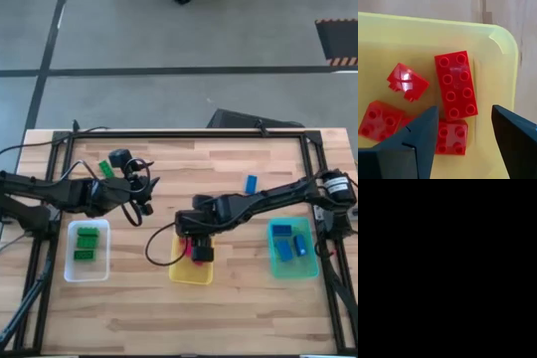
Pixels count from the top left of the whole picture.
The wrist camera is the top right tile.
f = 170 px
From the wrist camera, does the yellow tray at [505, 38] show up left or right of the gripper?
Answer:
right
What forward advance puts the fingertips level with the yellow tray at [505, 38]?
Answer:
0.026 m
